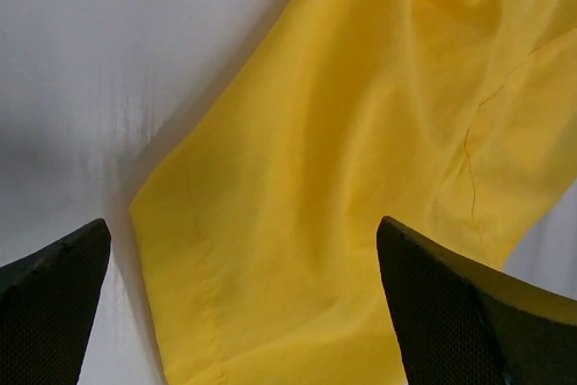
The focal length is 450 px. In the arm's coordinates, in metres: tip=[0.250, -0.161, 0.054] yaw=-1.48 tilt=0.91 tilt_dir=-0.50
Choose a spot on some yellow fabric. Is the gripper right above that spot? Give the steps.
Yellow fabric: pixel (429, 86)
Going straight down, the gripper lands at: (191, 208)
Offset right in the image: about 0.122 m
Offset up in the image: about 0.047 m
Image right, in the arm's axes = (cos(yaw), sin(yaw)) = (cos(-1.48), sin(-1.48)) = (0.091, -0.996)
Image up, in the arm's axes = (-sin(yaw), cos(yaw)) = (0.996, 0.091)
Move = offset right * image right + offset up * image up = 0.122 * (0.091, -0.996) + 0.047 * (0.996, 0.091) = (0.058, -0.117) m
New position = tip + move = (0.250, -0.161) + (0.058, -0.117) = (0.308, -0.278) m
Length of the move = sqrt(0.058^2 + (-0.117)^2) = 0.131 m
Lined up (within 0.02 m)? 0.131 >= 0.02, so no
